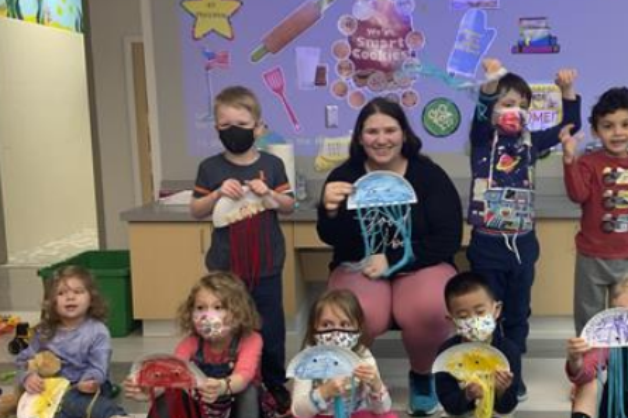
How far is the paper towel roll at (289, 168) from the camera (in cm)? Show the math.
Opposite edges: (268, 145), (295, 189)
Actual span ~ 27.8 cm
Apparent span = sqrt((295 - 268)**2 + (189 - 145)**2) = 52 px
Focal length ~ 780 px
Distance = focal length * actual span / apparent span = 780 * 27.8 / 52 = 417.0 cm
